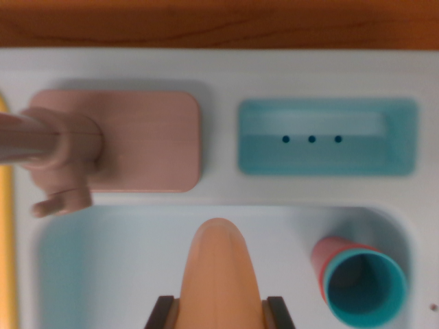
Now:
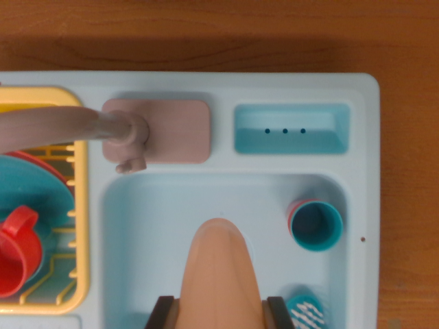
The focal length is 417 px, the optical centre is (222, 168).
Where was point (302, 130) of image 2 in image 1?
[338, 138]
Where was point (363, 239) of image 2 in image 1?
[433, 307]
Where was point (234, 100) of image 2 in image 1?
[238, 92]
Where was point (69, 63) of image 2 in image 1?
[10, 44]
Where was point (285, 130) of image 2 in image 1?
[311, 138]
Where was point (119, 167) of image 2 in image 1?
[37, 207]
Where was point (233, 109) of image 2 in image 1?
[236, 106]
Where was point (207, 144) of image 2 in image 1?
[195, 162]
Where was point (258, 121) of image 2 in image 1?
[273, 124]
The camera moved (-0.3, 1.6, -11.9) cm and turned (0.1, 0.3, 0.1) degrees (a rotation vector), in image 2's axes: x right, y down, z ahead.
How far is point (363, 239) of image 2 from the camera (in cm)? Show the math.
Match in image 1: (433, 307)
Lens distortion: small
With the camera's turn undone = (433, 307) rotated by (-0.1, -0.3, -0.1) degrees = (431, 307)
Parallax in x = 431 - 363 = 68 px
Pixels from centre = 431 - 222 = 209 px
Depth = (focal length × move right - pixels from centre × move ahead) / parallax = (417 × (-0.3) - 209 × (-11.9)) / 68 = (-125.1 - (-2487.1)) / 68 = 2362 / 68 = 34.7 cm
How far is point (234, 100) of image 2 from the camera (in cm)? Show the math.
Match in image 1: (238, 92)
Lens distortion: small
With the camera's turn undone = (238, 92) rotated by (-0.1, -0.3, -0.1) degrees = (236, 93)
Parallax in y = 93 - 100 = -7 px, too small to triangulate
Estimated depth ≈ 33.6 cm
